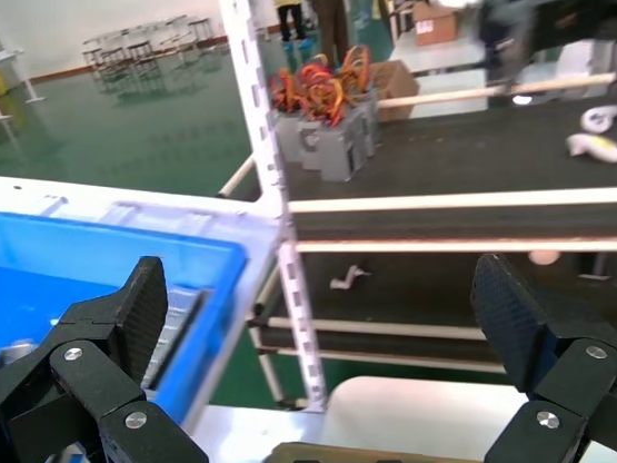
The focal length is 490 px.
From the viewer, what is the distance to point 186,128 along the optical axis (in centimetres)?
430.7

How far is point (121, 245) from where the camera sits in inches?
19.72

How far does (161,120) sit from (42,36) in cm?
249.9

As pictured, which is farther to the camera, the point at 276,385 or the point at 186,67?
the point at 186,67

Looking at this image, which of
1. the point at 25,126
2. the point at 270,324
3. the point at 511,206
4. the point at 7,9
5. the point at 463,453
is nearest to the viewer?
the point at 463,453

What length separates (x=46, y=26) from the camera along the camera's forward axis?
219.96 inches

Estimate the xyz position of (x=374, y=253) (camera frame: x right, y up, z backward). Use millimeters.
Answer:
(225, -76, -1686)

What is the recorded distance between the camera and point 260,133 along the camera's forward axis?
1.868ft

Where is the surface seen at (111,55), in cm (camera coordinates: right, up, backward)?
(-234.4, 209.8, -570.7)

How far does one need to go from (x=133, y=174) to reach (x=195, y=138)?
0.707 meters

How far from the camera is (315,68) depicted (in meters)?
1.396

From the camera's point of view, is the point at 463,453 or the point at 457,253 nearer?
the point at 463,453

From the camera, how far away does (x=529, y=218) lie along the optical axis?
101.5 cm

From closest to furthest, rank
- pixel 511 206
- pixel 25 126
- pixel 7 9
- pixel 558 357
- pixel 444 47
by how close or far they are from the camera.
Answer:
pixel 558 357, pixel 511 206, pixel 444 47, pixel 25 126, pixel 7 9

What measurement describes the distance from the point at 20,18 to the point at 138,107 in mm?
2213

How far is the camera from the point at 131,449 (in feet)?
0.253

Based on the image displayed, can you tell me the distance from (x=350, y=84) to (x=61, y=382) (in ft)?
4.803

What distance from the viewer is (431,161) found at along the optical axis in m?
1.326

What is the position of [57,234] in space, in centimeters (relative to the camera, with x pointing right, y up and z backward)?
(-27.4, -0.3, -51.5)

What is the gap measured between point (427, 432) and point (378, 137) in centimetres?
108.0

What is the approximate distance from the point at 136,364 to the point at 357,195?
1127 mm

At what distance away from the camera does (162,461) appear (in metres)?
0.075

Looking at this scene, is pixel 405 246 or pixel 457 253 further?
pixel 457 253
